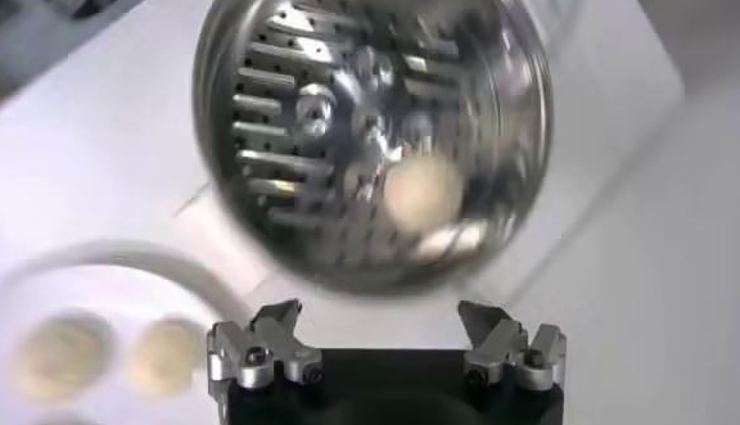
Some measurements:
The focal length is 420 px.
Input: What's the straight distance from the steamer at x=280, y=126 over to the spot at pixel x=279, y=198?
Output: Approx. 6.6 centimetres.
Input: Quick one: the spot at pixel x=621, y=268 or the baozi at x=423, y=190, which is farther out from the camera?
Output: The spot at pixel x=621, y=268.
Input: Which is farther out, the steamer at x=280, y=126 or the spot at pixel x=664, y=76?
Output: The spot at pixel x=664, y=76.
